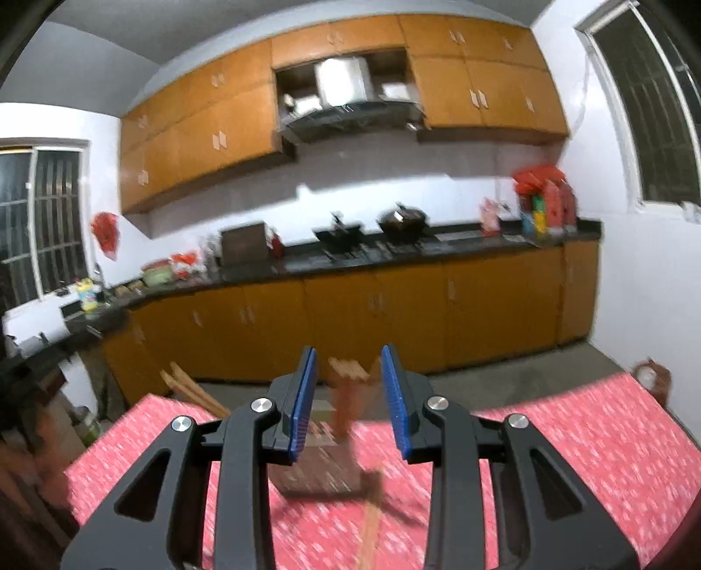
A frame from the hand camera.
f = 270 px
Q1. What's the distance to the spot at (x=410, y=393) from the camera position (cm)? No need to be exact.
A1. 8 cm.

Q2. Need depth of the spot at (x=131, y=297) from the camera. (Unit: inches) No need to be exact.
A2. 58 in.

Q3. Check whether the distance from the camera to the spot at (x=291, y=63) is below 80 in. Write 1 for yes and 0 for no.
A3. 1

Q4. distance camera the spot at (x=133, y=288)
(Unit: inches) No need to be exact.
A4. 71 in.

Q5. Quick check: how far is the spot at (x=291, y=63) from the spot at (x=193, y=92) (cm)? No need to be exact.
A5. 80 cm.

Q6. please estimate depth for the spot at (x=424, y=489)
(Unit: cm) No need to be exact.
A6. 29 cm.

